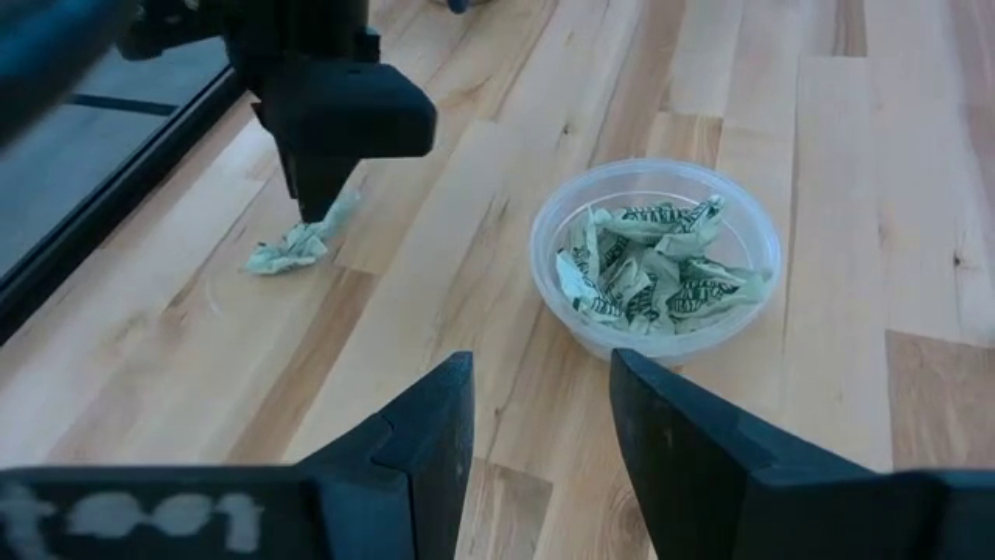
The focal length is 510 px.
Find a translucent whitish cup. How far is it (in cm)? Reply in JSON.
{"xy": [638, 181], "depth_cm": 25.2}
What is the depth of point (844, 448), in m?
0.21
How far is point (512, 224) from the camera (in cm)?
31.2
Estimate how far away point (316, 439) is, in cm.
25.0
